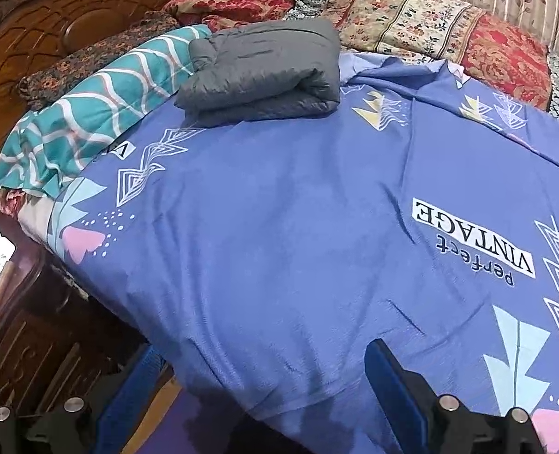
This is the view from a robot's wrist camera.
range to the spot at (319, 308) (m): 0.192
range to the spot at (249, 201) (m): 0.274
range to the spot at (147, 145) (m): 0.388
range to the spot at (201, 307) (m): 0.206
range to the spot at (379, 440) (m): 0.137
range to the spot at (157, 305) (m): 0.219
